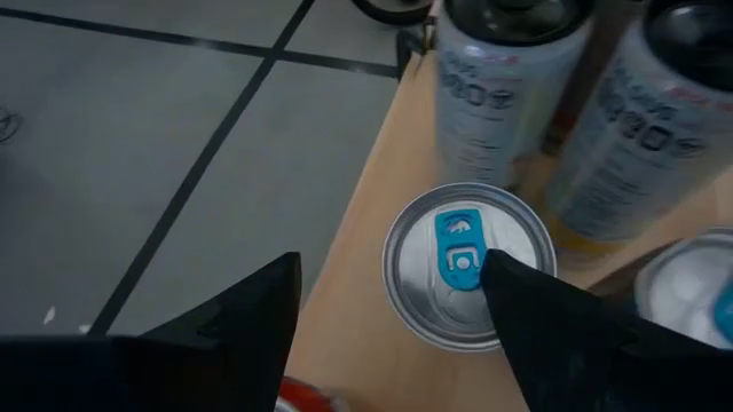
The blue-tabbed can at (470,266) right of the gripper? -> yes
